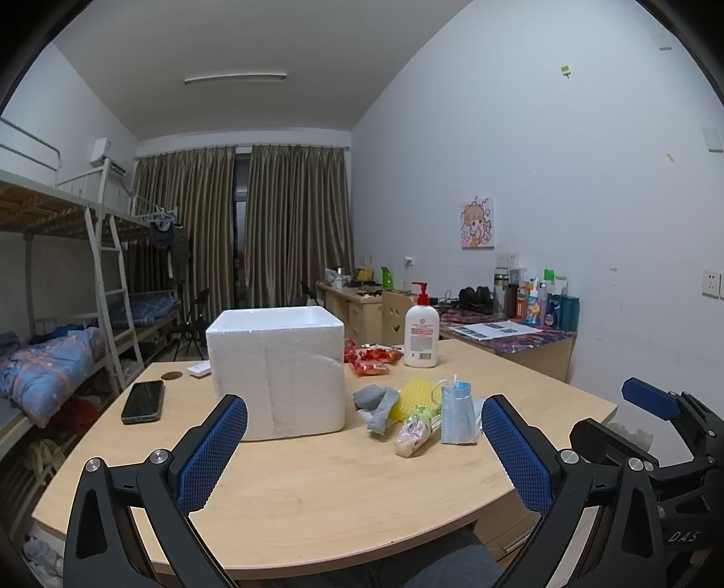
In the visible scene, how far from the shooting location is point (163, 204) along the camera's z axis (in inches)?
114.03

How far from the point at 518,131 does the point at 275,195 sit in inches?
125.50

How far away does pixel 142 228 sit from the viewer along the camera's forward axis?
6.822ft

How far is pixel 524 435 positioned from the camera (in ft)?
0.247

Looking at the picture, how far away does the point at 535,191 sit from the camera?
1094mm

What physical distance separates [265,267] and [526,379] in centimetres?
352.6

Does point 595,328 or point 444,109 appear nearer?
point 595,328

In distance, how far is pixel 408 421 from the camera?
1.128ft

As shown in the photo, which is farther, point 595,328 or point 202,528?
point 595,328

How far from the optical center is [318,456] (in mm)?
320

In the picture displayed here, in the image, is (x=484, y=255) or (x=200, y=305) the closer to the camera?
(x=484, y=255)

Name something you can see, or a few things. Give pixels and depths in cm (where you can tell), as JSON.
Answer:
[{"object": "bunk bed", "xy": [68, 316]}, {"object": "black phone", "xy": [144, 400], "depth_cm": 37.9}, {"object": "cluttered desk", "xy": [511, 334], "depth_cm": 91.0}, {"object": "blue face mask", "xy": [457, 414], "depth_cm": 33.0}, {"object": "white foam box", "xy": [276, 370], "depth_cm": 33.1}, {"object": "wooden table", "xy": [316, 488], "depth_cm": 26.1}]

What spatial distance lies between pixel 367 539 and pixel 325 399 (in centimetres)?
20.0

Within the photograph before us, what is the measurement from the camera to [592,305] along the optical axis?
0.886 metres

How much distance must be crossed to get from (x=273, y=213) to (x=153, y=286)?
199.7 cm

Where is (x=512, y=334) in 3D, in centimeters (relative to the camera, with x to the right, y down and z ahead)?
(54.1, 7.3, 91.0)

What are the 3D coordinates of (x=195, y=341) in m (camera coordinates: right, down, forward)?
(-1.805, 0.283, 2.586)

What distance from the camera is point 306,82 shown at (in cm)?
229.8
